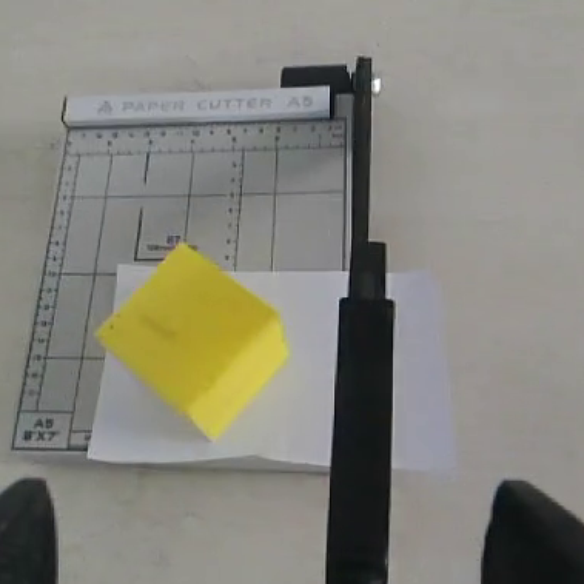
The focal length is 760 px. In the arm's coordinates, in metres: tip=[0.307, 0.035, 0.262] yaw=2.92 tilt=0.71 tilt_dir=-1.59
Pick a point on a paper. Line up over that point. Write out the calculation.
Paper: at (285, 427)
Where the gripper would land: (327, 566)
Gap right in the image ≈ -0.032 m
Gap up in the image ≈ 0.072 m
Image right, in the arm's axes = (cos(yaw), sin(yaw)) = (cos(2.92), sin(2.92)) = (-0.976, 0.220)
Image up, in the arm's axes = (-sin(yaw), cos(yaw)) = (-0.220, -0.976)
Move = gap right * image right + gap up * image up = -0.032 * (-0.976, 0.220) + 0.072 * (-0.220, -0.976) = (0.015, -0.077) m
New position = tip + move = (0.307, 0.035) + (0.015, -0.077) = (0.322, -0.042) m
Distance to move = sqrt(0.015^2 + (-0.077)^2) = 0.078 m
Lined up before the move (within 0.02 m)? 0.078 >= 0.02, so no
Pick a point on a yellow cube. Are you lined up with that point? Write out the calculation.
Yellow cube: at (193, 332)
Where the gripper would land: (327, 566)
Gap right in the image ≈ -0.065 m
Gap up in the image ≈ 0.104 m
Image right, in the arm's axes = (cos(yaw), sin(yaw)) = (cos(2.92), sin(2.92)) = (-0.976, 0.220)
Image up, in the arm's axes = (-sin(yaw), cos(yaw)) = (-0.220, -0.976)
Move = gap right * image right + gap up * image up = -0.065 * (-0.976, 0.220) + 0.104 * (-0.220, -0.976) = (0.041, -0.116) m
New position = tip + move = (0.307, 0.035) + (0.041, -0.116) = (0.348, -0.081) m
Distance to move = sqrt(0.041^2 + (-0.116)^2) = 0.123 m
Lined up (within 0.02 m)? 0.123 >= 0.02, so no
